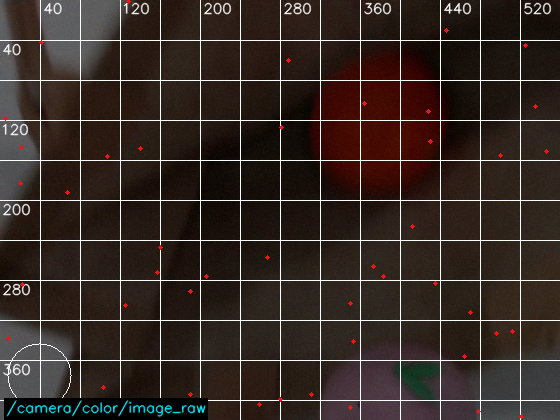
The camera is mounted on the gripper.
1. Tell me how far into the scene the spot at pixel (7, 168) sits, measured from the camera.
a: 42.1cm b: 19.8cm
a
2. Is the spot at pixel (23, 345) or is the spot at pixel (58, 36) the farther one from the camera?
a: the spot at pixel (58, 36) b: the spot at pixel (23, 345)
a
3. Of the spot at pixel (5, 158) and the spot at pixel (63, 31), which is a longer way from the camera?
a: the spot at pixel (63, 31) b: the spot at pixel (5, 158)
a
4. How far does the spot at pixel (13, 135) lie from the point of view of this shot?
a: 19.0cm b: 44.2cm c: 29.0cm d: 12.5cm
b
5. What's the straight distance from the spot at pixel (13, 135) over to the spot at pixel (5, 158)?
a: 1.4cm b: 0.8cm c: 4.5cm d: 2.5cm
d
